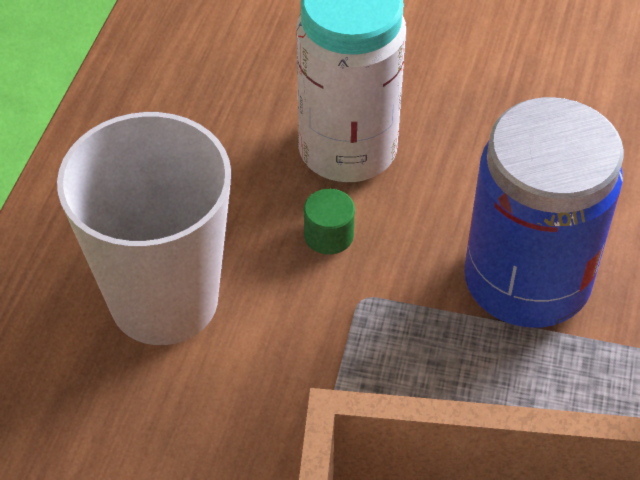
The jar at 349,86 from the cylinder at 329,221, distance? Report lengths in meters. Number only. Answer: 0.077
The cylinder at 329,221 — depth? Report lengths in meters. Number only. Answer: 0.759
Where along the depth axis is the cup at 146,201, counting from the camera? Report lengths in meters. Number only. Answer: 0.739
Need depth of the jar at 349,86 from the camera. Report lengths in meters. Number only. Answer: 0.736
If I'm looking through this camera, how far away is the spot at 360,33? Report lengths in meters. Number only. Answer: 0.711
